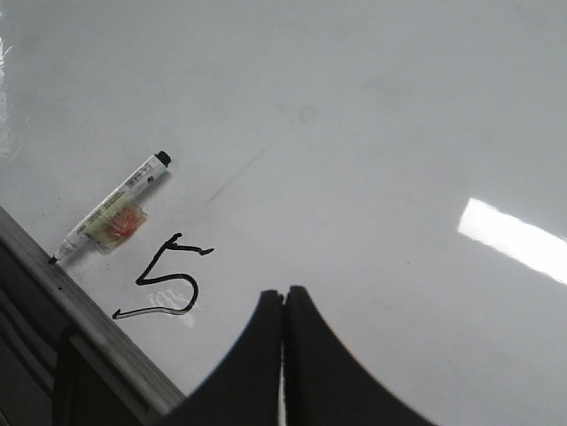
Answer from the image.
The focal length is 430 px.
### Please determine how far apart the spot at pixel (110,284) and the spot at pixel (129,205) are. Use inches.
2.7 in

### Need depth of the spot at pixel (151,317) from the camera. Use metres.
0.338 m

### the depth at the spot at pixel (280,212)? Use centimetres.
34.8 cm

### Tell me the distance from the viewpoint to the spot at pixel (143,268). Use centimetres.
35.9 cm

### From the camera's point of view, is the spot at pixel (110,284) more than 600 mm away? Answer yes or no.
no

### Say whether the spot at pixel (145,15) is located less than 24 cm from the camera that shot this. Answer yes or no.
no

